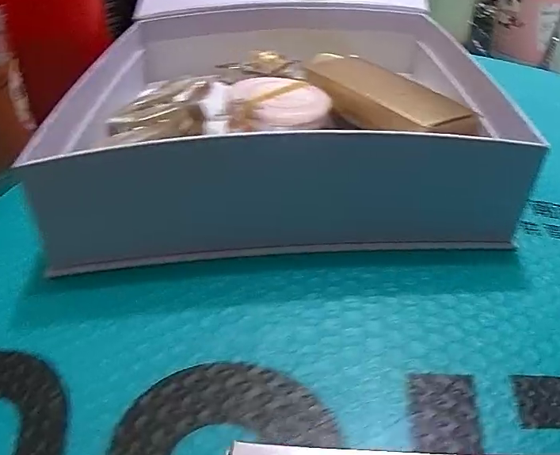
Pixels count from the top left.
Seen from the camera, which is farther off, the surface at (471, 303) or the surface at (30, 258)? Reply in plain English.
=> The surface at (30, 258), it's more distant.
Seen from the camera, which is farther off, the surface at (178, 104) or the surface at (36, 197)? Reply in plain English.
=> The surface at (178, 104), it's more distant.
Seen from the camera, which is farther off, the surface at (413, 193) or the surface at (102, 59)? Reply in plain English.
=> The surface at (102, 59), it's more distant.
